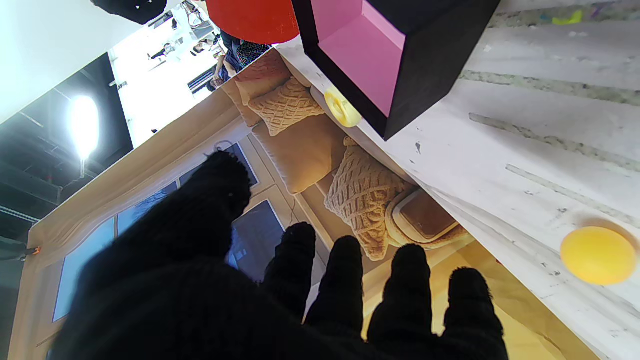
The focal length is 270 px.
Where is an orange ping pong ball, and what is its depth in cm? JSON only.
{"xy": [597, 255], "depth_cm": 18.4}
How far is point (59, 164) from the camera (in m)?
3.31
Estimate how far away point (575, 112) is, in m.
0.16
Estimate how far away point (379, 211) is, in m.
0.58
